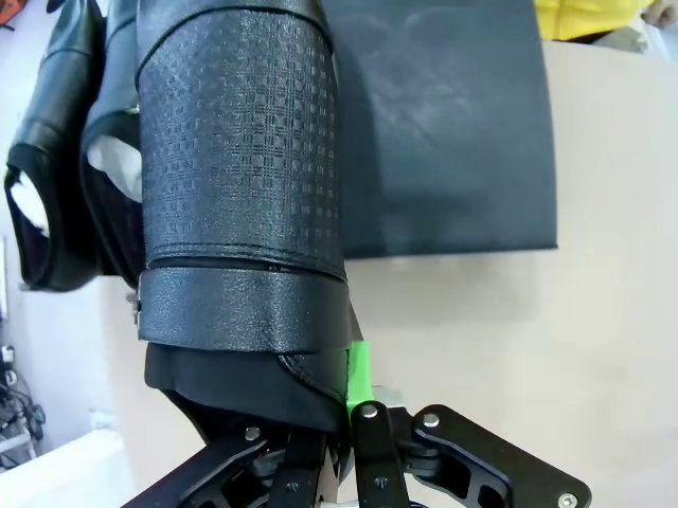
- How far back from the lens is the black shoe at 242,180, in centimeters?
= 9.4
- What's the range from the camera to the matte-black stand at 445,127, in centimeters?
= 24.5
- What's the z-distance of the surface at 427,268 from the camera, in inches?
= 12.9
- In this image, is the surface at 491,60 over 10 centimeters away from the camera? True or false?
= True
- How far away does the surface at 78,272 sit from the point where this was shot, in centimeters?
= 27.1
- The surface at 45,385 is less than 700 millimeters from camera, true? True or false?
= False
